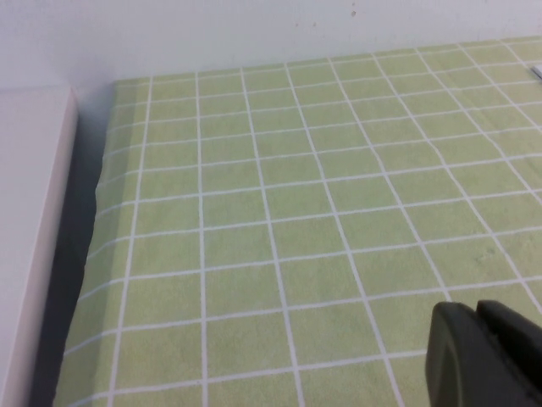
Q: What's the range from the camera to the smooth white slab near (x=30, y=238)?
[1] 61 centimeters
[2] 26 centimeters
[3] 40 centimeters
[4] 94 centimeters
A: [3] 40 centimeters
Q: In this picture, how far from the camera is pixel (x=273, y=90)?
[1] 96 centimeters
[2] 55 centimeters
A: [2] 55 centimeters
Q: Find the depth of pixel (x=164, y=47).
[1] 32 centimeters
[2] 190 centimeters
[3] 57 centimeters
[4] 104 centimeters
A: [3] 57 centimeters
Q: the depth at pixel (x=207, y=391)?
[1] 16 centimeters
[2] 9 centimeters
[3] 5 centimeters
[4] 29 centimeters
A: [4] 29 centimeters
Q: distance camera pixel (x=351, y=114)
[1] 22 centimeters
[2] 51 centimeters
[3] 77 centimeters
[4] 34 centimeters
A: [2] 51 centimeters
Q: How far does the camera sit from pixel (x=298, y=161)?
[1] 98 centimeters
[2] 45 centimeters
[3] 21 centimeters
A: [2] 45 centimeters
